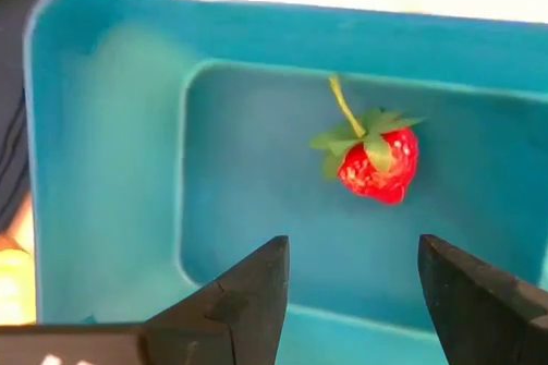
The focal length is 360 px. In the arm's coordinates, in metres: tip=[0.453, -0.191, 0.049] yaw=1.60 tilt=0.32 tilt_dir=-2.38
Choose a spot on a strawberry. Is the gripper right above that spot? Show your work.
Strawberry: at (376, 162)
Where the gripper would land: (372, 217)
Offset right in the picture ≈ 0.004 m
Offset up in the picture ≈ 0.026 m
Picture right, in the arm's axes = (cos(yaw), sin(yaw)) = (cos(1.60), sin(1.60)) = (-0.029, 1.000)
Picture up, in the arm's axes = (-sin(yaw), cos(yaw)) = (-1.000, -0.029)
Move = offset right × picture right + offset up × picture up = 0.004 × (-0.029, 1.000) + 0.026 × (-1.000, -0.029) = (-0.026, 0.003) m
Goal = tip + move = (0.453, -0.191) + (-0.026, 0.003) = (0.427, -0.188) m
Distance to move = √((-0.026)² + 0.003²) = 0.026 m
Lined up (within 0.02 m)? 0.026 ≥ 0.02, so no
